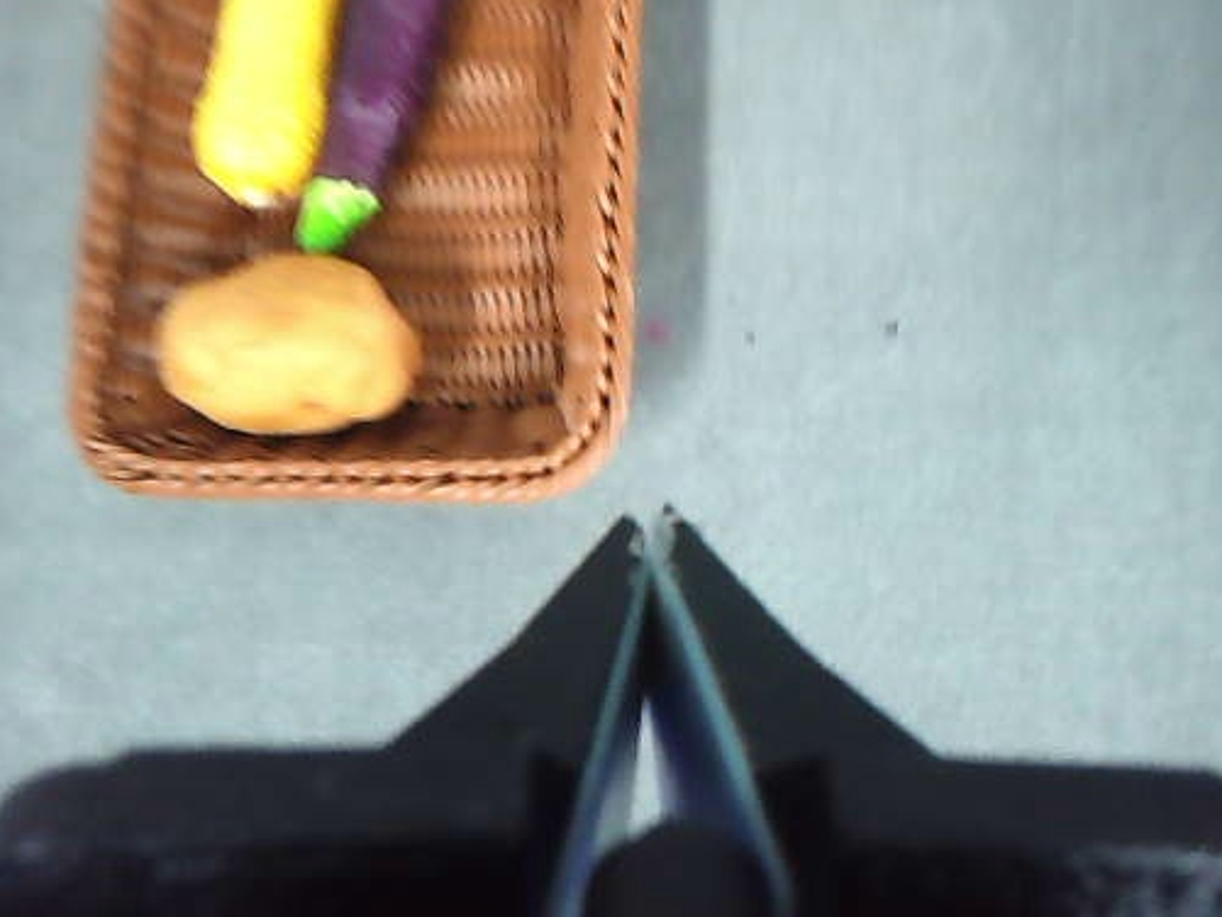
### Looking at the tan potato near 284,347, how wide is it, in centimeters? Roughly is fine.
roughly 9 cm

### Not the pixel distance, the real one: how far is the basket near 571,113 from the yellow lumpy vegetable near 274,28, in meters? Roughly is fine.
roughly 0.11 m

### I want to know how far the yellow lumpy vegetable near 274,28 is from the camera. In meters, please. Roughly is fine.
roughly 0.40 m

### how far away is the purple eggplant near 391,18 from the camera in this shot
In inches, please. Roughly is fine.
roughly 16 in

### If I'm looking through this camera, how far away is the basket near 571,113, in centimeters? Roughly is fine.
roughly 42 cm

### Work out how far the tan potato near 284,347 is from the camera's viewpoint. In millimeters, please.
roughly 356 mm

